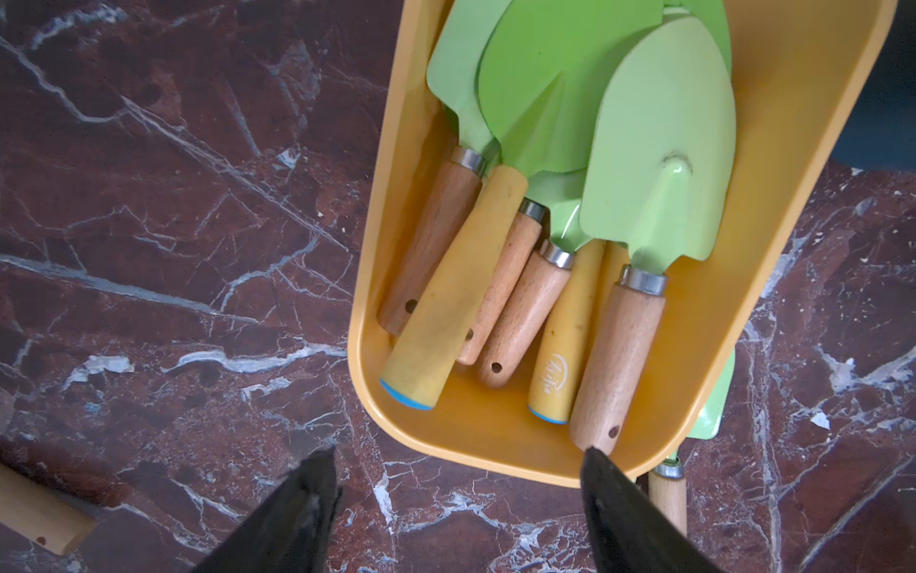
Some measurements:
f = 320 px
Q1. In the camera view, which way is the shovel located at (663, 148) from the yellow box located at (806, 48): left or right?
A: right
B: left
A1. B: left

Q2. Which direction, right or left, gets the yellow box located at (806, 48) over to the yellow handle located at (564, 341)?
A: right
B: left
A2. B: left

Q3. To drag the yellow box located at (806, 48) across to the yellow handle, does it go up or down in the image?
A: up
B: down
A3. B: down

